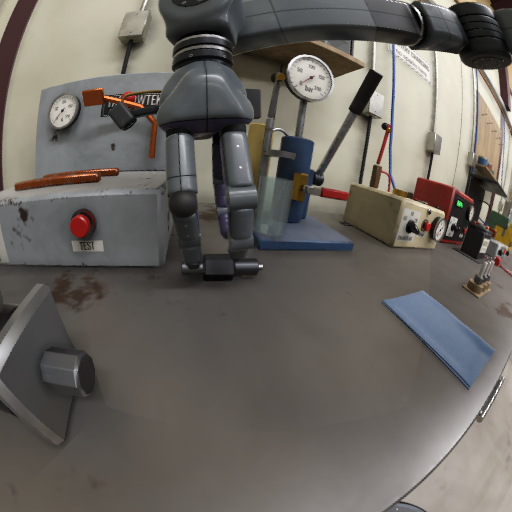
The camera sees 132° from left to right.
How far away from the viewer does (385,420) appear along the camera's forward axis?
10.7 cm

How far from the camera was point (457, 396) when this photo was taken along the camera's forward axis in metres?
0.111

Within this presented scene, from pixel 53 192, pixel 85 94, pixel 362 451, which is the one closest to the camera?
pixel 362 451

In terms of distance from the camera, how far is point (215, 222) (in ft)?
1.528

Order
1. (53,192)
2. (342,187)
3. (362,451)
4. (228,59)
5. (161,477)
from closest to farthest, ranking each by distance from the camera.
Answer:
(161,477) → (362,451) → (228,59) → (53,192) → (342,187)

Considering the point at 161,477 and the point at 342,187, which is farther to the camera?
the point at 342,187

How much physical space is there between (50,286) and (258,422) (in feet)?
0.855

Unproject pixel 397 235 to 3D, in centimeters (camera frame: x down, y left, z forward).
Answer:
(-5.0, -34.6, 46.6)

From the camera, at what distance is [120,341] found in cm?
14.7

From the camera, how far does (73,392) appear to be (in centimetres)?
6.9

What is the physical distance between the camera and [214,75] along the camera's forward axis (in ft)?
0.410

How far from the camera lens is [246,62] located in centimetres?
48.1

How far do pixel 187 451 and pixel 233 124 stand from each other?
0.222 m

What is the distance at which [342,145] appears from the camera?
67.9 cm

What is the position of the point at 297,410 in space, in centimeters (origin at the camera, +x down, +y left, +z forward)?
(10.1, -2.7, 11.9)

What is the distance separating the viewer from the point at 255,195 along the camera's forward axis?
0.160 metres

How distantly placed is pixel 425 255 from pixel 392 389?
1.683 ft

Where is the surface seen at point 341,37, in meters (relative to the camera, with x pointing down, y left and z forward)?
(-0.296, -0.116, 0.179)

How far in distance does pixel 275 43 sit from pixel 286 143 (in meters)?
0.214

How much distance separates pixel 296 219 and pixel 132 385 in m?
0.416

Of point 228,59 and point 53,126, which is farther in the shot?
point 53,126

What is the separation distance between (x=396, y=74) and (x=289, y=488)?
1.184 m
